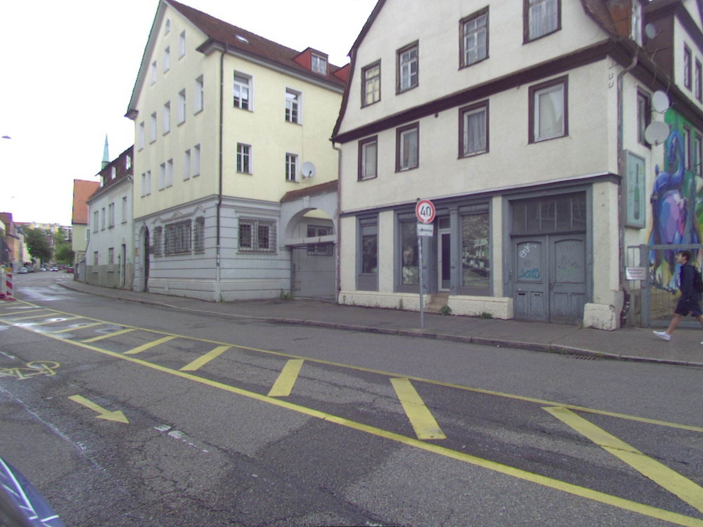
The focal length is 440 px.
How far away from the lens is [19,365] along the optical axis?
274 inches

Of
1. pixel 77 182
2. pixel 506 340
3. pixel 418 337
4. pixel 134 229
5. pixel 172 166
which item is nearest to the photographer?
pixel 506 340

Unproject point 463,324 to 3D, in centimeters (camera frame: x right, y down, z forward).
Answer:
(297, 156, 1151)

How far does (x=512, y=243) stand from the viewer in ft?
40.6

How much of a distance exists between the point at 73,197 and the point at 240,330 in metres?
57.0

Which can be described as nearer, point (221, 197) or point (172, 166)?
point (221, 197)

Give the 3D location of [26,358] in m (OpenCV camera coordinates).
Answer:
(-5.47, 1.56, 7.51)

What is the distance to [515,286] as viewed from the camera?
12.3 meters

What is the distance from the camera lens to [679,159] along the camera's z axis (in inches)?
549

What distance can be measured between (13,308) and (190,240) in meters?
7.16

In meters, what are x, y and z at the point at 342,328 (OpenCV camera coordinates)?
(-0.24, 1.71, 11.87)

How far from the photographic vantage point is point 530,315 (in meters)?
12.0

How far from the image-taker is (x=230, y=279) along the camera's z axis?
19565 millimetres

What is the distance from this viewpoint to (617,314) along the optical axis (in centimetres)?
1015

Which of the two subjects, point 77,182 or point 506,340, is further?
point 77,182

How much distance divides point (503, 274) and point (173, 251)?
1710 cm

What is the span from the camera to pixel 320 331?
446 inches

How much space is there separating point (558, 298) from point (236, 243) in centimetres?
1358

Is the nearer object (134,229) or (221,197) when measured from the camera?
(221,197)

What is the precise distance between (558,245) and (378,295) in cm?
650

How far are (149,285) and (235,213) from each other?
9.08 m

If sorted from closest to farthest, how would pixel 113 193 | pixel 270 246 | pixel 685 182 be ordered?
pixel 685 182 → pixel 270 246 → pixel 113 193

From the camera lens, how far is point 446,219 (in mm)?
14651
